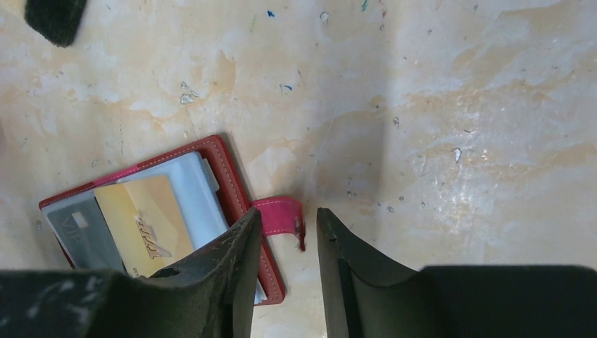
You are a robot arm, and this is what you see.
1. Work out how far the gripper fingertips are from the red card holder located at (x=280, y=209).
Looks like 14 mm.
